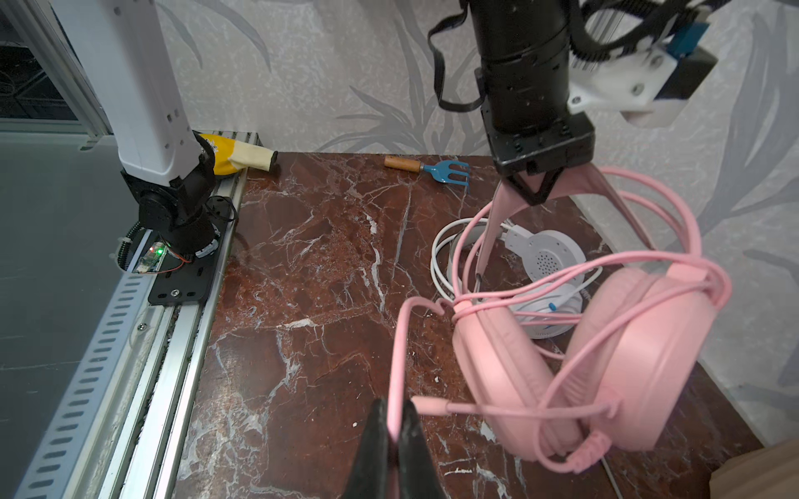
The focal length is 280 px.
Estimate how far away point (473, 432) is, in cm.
33.7
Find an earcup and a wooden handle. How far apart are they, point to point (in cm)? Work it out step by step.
Earcup: at (506, 371), depth ≈ 17.4 cm
Wooden handle: at (400, 163), depth ≈ 61.9 cm
Gap in the image plane ≈ 25.4 cm
Depth gap = 61.9 - 17.4 = 44.5 cm
Distance = √(gap in the image plane² + depth gap²) = √(25.4² + 44.5²) = 51.2 cm
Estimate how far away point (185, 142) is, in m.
0.310
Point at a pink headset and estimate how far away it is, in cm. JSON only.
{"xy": [642, 329], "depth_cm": 14.3}
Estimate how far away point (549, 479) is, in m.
0.317
